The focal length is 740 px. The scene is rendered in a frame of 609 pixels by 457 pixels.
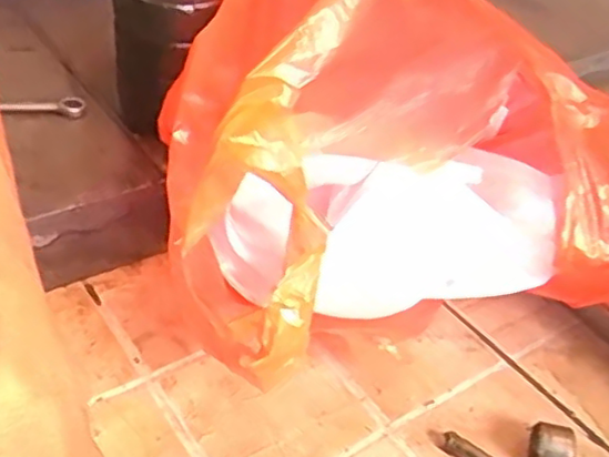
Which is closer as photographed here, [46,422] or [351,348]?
[46,422]

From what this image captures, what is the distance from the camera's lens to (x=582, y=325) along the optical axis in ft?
1.687

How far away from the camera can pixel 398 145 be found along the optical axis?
421 millimetres

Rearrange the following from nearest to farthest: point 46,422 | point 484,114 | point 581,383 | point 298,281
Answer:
point 46,422 → point 298,281 → point 484,114 → point 581,383

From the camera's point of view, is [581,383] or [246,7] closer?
[581,383]

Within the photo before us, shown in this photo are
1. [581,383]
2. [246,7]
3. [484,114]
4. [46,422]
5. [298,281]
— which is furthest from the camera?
[246,7]

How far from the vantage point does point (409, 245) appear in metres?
0.509

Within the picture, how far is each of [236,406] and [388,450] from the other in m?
0.088

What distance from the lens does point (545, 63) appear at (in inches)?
16.73

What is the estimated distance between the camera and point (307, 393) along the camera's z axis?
43.8 cm

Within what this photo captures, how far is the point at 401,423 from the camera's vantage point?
1.413ft

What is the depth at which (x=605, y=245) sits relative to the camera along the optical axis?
41.3 centimetres

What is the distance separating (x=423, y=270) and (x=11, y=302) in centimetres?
31.9

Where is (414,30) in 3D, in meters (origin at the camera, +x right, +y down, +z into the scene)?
(0.069, -0.124, 0.461)

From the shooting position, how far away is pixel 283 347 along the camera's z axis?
0.358 meters

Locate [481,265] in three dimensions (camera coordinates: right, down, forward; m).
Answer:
(0.112, 0.023, 0.471)

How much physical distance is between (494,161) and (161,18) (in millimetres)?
257

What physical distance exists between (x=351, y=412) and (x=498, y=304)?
0.147 meters

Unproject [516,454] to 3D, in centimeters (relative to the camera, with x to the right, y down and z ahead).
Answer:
(11.9, 12.6, 42.3)

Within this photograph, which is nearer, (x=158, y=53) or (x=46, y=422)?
(x=46, y=422)

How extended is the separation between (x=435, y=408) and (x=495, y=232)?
0.111 meters

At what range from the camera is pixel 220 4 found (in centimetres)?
51.8

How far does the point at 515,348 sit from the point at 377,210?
12.9 cm
